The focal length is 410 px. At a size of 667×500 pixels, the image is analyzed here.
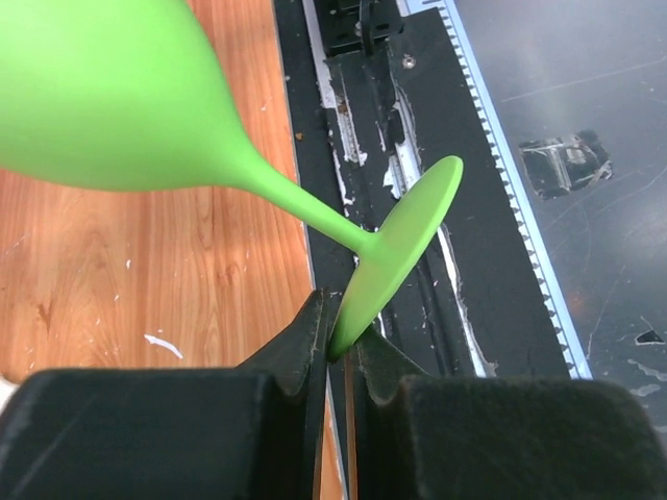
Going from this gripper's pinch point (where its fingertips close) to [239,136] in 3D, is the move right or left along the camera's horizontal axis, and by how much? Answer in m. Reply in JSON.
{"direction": "left", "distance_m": 0.029}

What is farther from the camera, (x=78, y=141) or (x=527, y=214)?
(x=527, y=214)

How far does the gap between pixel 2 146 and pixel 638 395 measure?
0.32m

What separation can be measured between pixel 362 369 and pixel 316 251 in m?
0.22

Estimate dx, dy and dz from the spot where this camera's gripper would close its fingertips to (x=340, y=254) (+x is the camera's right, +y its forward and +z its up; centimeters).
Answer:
(0.1, 14.7, 1.8)

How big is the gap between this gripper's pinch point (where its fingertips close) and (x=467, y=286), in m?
0.15

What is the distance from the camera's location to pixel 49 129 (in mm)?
99

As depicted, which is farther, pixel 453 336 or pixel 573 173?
pixel 573 173

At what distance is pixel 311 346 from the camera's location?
9.4cm

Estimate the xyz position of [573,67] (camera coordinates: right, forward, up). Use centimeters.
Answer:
(18.3, 31.5, 14.6)

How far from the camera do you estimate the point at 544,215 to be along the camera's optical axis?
0.28 metres

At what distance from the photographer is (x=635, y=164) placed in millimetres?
284

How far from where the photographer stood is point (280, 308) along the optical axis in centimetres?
28.2

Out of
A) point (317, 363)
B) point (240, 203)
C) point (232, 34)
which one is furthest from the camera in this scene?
point (232, 34)

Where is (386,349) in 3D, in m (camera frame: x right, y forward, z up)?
(0.011, 0.093, -0.022)

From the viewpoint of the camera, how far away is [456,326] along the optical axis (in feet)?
0.87

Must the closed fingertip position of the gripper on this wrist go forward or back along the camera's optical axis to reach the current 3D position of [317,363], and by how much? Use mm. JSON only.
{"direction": "back", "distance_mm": 63}

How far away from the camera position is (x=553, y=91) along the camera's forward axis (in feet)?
1.02

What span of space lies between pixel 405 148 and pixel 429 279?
0.10m

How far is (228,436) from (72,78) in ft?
0.33

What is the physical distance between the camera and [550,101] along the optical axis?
30.8 centimetres

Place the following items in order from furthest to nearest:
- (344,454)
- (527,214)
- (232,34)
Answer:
(232,34) > (527,214) > (344,454)

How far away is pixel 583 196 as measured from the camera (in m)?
0.28

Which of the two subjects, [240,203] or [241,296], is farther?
[240,203]

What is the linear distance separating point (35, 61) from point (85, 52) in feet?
0.04

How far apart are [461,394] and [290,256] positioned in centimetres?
26.4

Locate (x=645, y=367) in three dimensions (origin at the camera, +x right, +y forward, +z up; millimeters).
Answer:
(185, 243, -69)
